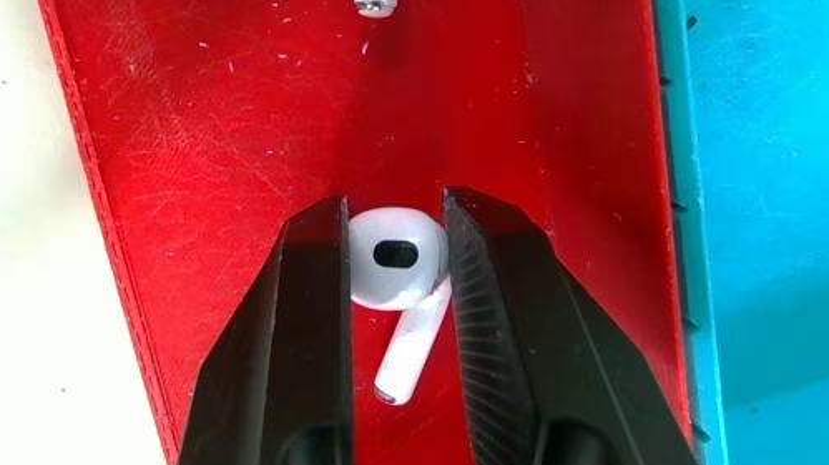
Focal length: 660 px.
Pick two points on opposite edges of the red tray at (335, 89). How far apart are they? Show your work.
Physical span ≈ 9.3 cm
Opposite edges: (73, 114), (655, 60)
Apparent span = √((655 - 73)² + (114 - 60)²) = 584 px
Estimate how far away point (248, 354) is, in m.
0.067
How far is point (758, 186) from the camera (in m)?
0.144
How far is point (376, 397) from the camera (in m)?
0.126
